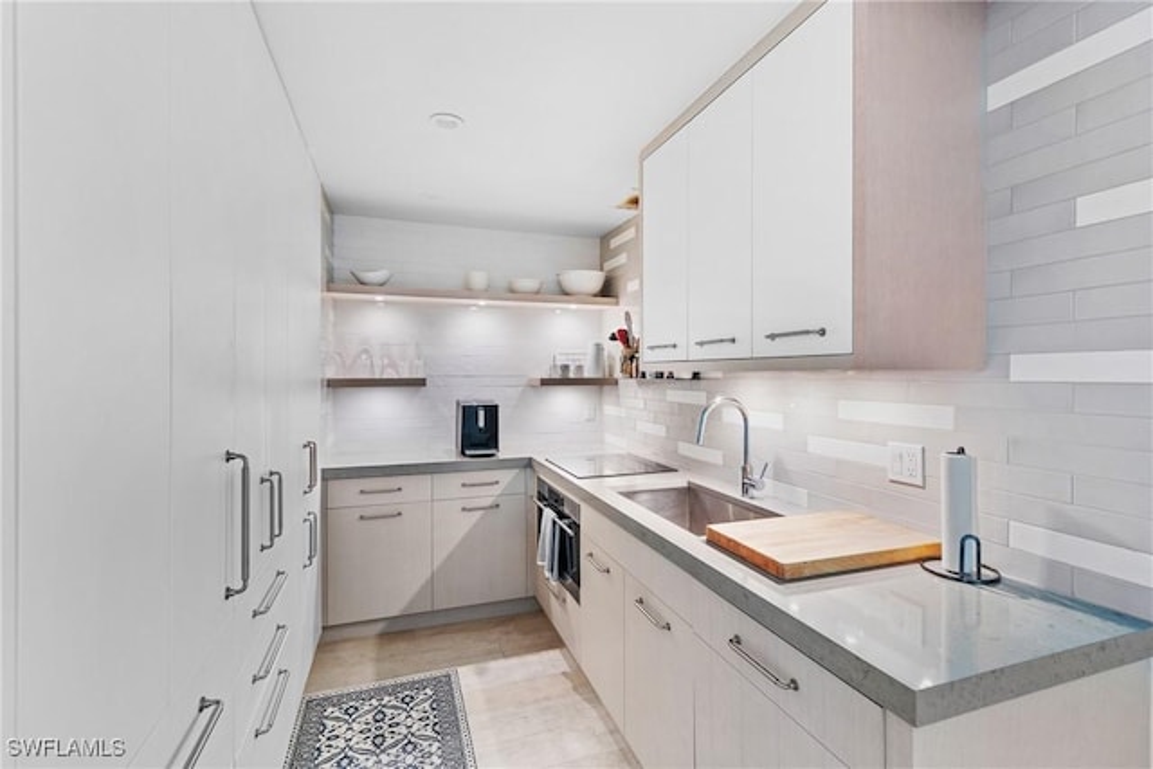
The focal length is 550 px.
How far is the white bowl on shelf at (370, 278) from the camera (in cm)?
318.8
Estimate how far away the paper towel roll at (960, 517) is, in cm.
126.5
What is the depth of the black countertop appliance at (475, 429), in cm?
319.3
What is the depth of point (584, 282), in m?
3.600
